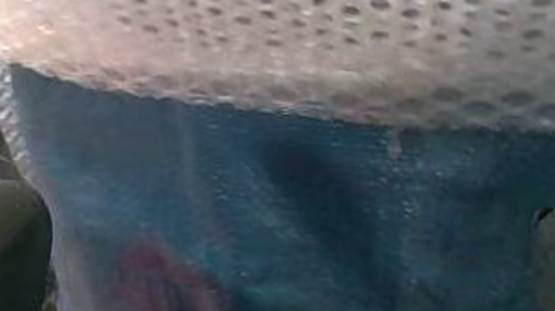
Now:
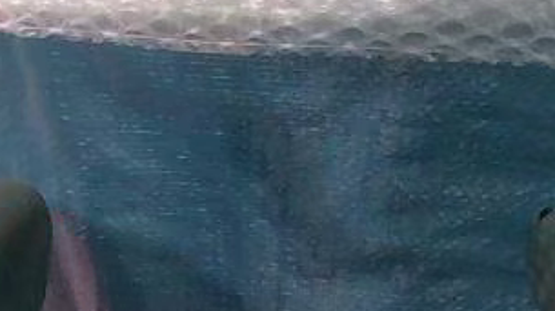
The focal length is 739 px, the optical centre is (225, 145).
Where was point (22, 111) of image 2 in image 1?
[176, 176]
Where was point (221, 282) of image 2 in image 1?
out of view
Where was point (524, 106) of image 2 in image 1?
out of view
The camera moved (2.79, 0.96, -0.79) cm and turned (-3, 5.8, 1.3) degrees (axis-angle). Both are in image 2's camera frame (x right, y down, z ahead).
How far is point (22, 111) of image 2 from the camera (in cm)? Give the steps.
In image 1: (176, 176)
Lens distortion: small
With the camera's turn undone = (176, 176) rotated by (3, -5.8, -1.3) degrees = (100, 139)
Parallax in x = 100 - 22 = 78 px
Pixels from centre = 100 - 225 = -125 px
Depth = (focal length * move right - pixels from centre * move ahead) / parallax = (739 * 2.79 - (-125) * (-0.79)) / 78 = (2061.81 - 98.75) / 78 = 1963.06 / 78 = 25.2 cm
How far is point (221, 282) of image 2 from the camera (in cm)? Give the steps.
In image 1: out of view, so can't triangulate
Depth by eye ~ 27.7 cm
